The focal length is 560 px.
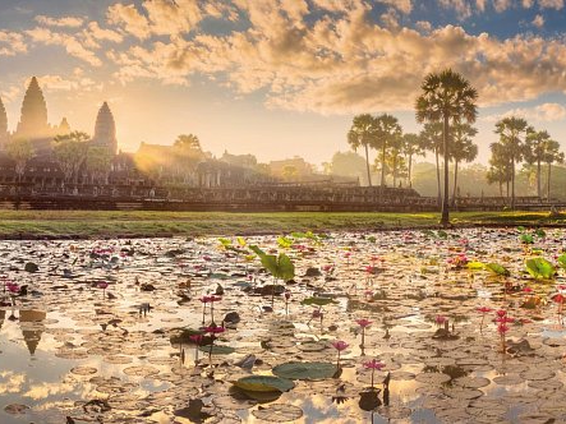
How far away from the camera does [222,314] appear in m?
7.07

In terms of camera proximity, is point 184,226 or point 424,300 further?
point 184,226

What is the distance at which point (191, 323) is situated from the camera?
6.49 m

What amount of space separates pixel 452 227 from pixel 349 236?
13.9 m

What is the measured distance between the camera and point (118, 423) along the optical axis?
3.53 meters

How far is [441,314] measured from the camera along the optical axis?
7.30 meters

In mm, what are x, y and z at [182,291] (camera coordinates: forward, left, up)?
(8487, 1538, -1215)

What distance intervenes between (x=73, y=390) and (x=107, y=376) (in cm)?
39

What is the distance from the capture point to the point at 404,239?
23.6m

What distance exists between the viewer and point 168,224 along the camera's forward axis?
2643 centimetres

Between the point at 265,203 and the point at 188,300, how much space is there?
39.2m

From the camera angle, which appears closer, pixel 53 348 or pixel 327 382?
pixel 327 382

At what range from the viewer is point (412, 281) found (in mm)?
10440

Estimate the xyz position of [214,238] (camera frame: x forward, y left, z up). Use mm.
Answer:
(23310, 2880, -1091)

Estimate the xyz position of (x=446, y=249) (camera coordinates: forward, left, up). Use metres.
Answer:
(18.29, -5.12, -1.19)

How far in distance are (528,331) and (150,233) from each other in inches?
733

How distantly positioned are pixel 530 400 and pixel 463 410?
59 cm

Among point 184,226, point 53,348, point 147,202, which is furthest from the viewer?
point 147,202

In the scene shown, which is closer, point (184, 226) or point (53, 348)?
point (53, 348)

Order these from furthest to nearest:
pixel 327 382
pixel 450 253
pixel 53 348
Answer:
pixel 450 253 → pixel 53 348 → pixel 327 382

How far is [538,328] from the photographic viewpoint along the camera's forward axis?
21.8 feet

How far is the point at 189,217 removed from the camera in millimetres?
33030

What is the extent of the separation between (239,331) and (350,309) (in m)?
1.93
